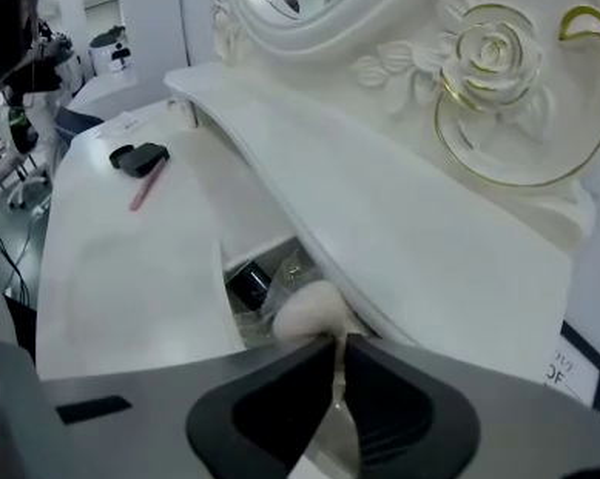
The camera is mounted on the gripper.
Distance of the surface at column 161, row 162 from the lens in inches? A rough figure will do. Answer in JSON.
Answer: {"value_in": 14}
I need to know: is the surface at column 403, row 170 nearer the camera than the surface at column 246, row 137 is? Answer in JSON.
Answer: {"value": true}
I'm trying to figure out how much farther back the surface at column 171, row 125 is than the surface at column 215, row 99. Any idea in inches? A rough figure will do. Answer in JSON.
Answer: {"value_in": 6}
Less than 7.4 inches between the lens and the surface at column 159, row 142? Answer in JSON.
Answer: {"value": false}
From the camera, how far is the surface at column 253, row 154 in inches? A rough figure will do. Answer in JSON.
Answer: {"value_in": 8}
